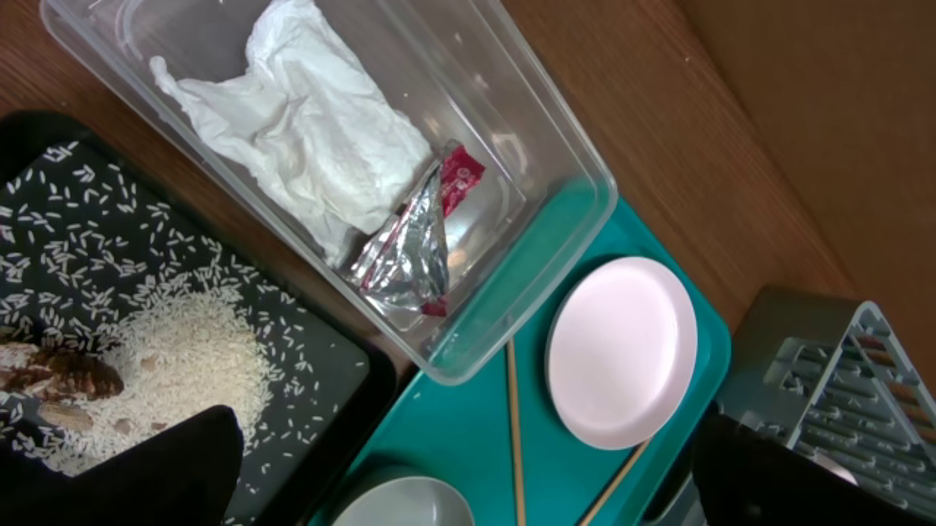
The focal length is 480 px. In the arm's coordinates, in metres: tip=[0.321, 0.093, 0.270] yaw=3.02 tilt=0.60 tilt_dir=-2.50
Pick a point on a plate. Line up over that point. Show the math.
Plate: at (622, 344)
Spot straight below the gripper: (299, 290)
Error right in the picture ~ 0.303 m
Error up in the picture ~ -0.065 m
Picture right, in the arm's axes = (cos(yaw), sin(yaw)) = (cos(3.02), sin(3.02)) = (-0.993, 0.121)
Picture up, in the arm's axes = (-sin(yaw), cos(yaw)) = (-0.121, -0.993)
Move = error right * picture right + error up * picture up = 0.303 * (-0.993, 0.121) + (-0.065) * (-0.121, -0.993) = (-0.293, 0.101) m
Target = tip + move = (0.321, 0.093) + (-0.293, 0.101) = (0.028, 0.194) m
Distance to move = sqrt((-0.293)**2 + 0.101**2) = 0.310 m
Lined up already (within 0.02 m)? 0.310 >= 0.02, so no
